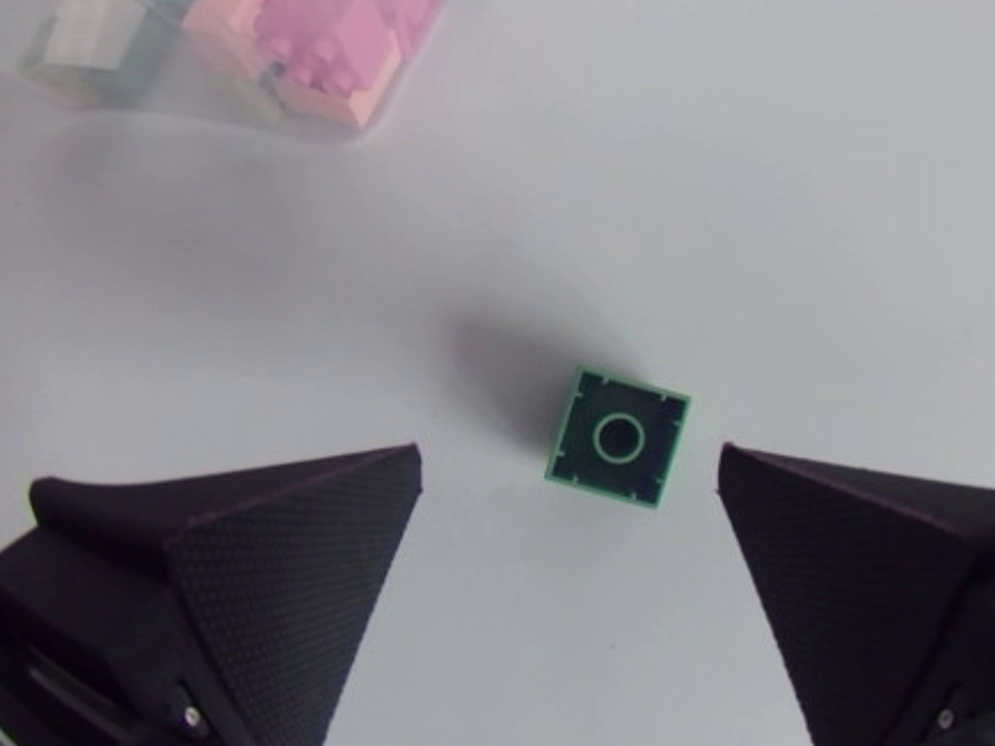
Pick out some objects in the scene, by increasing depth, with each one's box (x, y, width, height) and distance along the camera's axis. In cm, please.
- dark green toy block: [547, 366, 141, 142], 13.8 cm
- pink toy block: [277, 30, 126, 98], 15.0 cm

